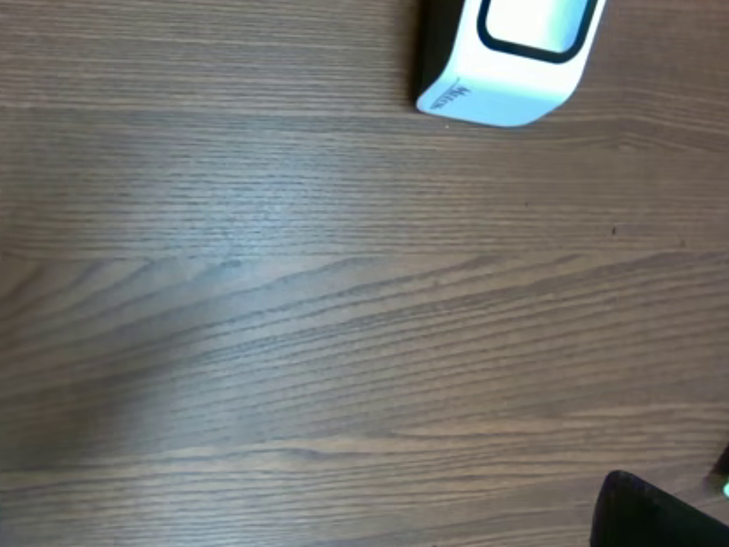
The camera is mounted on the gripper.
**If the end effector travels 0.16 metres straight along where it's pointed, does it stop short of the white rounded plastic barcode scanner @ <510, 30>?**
Yes.

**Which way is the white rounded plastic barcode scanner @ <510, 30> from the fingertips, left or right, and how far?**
Right by 0.130 metres.

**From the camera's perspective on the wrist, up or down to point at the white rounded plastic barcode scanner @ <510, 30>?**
Up.

